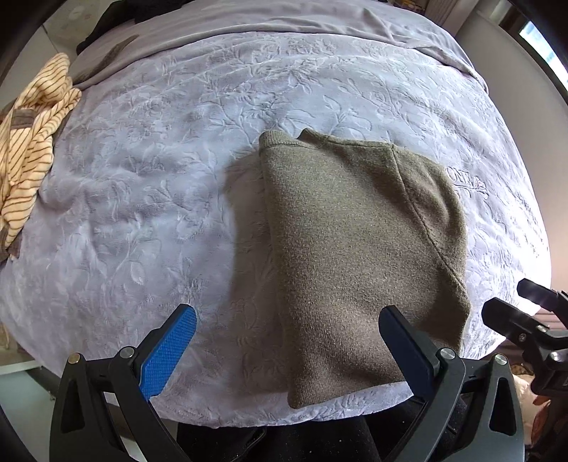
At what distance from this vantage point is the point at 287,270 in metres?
0.29

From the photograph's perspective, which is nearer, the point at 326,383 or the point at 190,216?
the point at 326,383

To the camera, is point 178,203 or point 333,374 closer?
point 333,374

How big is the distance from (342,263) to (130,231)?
397mm

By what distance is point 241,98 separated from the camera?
17.27 inches

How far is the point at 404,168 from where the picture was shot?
0.32 meters

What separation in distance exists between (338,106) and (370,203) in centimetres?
29.2

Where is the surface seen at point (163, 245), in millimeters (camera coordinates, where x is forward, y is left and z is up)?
(362, 224, -6)

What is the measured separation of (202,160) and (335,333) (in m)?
0.40

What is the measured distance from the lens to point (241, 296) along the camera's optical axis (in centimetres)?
34.8

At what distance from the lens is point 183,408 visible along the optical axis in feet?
0.95

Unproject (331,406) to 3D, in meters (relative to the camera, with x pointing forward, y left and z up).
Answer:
(0.343, -0.095, -0.331)

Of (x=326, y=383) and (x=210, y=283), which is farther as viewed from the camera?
(x=210, y=283)

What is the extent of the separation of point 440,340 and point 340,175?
33.7 centimetres

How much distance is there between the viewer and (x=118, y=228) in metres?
0.36

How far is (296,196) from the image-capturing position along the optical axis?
12.54 inches

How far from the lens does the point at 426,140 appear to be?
44.3 cm
